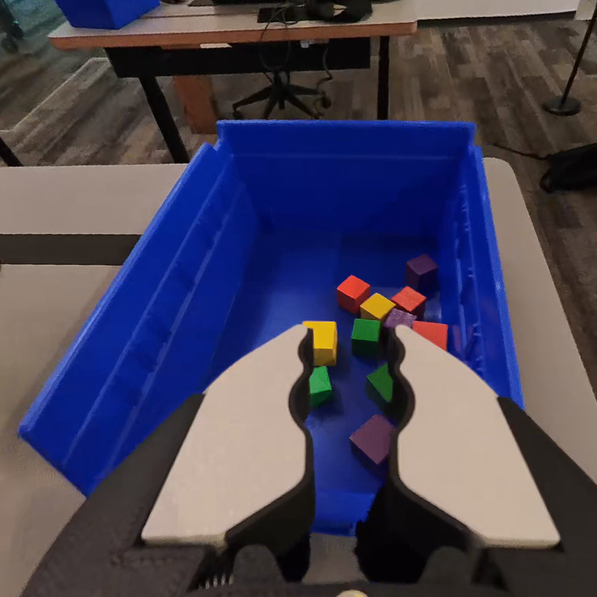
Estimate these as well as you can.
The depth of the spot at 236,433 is 8.2cm.
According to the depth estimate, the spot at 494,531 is 5.4cm from the camera.
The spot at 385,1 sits 145.4cm from the camera.
